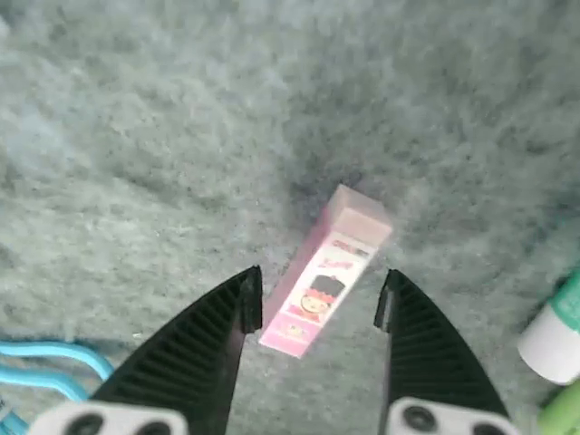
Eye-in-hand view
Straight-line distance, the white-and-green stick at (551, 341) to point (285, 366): 98 mm.
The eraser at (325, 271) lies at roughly 123 mm from the camera.
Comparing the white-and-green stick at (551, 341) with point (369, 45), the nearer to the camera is point (369, 45).
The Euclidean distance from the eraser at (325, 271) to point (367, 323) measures 44 mm.
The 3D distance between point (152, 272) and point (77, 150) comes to 48 mm.
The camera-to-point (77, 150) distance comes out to 122 mm.
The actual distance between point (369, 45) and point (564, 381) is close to 130 mm.
